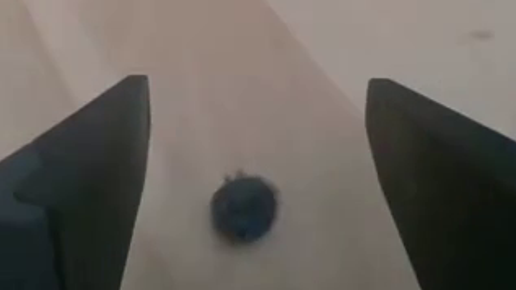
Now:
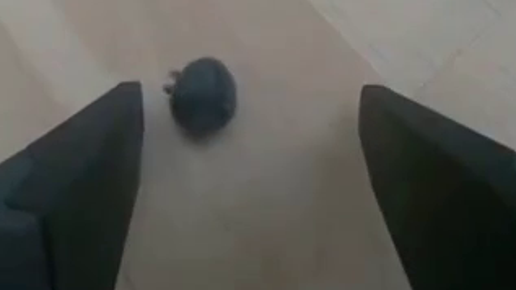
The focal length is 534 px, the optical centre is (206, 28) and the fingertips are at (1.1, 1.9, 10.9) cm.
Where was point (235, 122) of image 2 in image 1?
[272, 234]
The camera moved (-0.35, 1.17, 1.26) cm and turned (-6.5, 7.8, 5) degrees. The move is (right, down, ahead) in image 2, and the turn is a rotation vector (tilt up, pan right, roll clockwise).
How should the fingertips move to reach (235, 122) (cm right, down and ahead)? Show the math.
In image 1: (272, 234)
Lens distortion: small
With the camera's turn undone = (272, 234) rotated by (6.5, -7.8, -5) degrees = (212, 162)
Shift in y = 162 - 122 = 40 px
Pixels from centre = 162 - 28 = 134 px
Depth = (focal length * move down - pixels from centre * move ahead) / shift = (534 * 1.17 - 134 * 1.26) / 40 = (624.78 - 168.84) / 40 = 455.94 / 40 = 11.4 cm
Right of the camera = (x - centre x) * depth / focal length = (235 - 206) * 11.4 / 534 = 0.6 cm
Down from the camera = (y - centre y) * depth / focal length = (122 - 28) * 11.4 / 534 = 2.0 cm
From the fingertips = (right, down, depth) - fingertips = (0.6, 2.0, 11.4) - (1.1, 1.9, 10.9) = (-0.5, 0.1, 0.5) cm
Between the fingers? yes
